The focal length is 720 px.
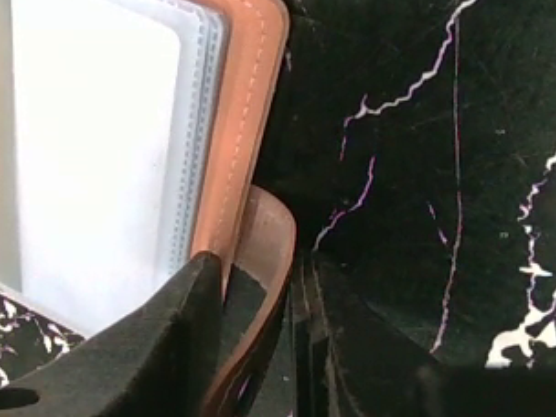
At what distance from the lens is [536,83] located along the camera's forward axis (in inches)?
4.48

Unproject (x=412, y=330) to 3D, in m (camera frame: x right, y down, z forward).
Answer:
(0.028, 0.026, 0.152)

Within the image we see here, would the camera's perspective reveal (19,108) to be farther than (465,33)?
Yes

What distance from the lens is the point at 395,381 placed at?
0.08 m

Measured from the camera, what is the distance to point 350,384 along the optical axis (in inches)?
3.04

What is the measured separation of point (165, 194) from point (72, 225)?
0.03 m

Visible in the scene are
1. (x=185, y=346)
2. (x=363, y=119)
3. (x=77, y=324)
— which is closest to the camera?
(x=185, y=346)

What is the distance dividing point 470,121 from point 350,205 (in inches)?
1.18

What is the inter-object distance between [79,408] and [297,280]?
73 mm

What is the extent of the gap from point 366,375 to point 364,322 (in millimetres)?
20

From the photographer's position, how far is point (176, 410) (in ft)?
0.30

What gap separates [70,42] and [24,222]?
4.9cm

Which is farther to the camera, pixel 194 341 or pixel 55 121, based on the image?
pixel 55 121

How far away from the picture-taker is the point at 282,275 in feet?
0.45

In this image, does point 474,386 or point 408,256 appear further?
point 408,256

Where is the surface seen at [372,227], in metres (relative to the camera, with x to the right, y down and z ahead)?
(0.018, 0.004, 0.141)

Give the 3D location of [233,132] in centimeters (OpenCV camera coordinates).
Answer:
(-0.8, -1.4, 13.2)

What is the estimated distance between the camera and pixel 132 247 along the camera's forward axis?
0.508 feet

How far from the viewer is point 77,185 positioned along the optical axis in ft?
0.49

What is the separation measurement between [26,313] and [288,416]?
76 millimetres

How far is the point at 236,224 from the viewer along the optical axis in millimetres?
144

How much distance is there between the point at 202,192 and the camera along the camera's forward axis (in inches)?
5.54

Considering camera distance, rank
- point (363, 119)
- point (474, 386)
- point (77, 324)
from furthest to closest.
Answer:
point (77, 324) → point (363, 119) → point (474, 386)
